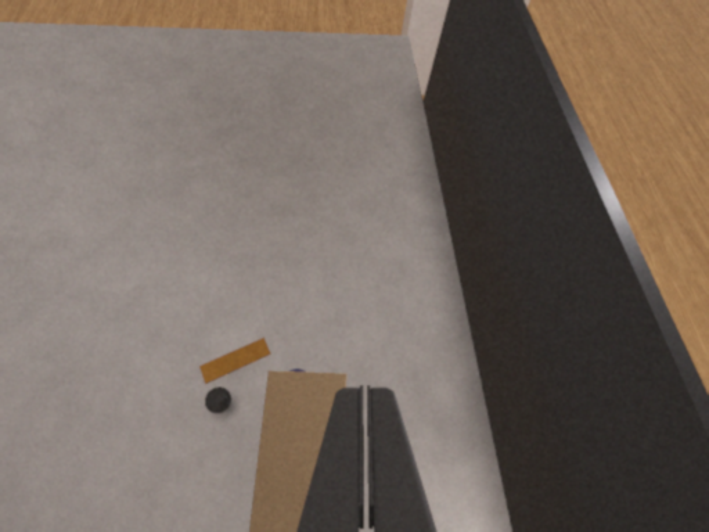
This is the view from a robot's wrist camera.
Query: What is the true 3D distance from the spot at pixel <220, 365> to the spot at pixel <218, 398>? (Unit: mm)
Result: 70
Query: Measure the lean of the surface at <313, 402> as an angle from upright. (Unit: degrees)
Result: 90
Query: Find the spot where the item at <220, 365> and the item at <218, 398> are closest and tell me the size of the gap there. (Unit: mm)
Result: 22
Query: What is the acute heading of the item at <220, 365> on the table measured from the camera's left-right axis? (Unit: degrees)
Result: 27
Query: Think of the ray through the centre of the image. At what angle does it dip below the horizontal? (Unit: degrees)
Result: 61
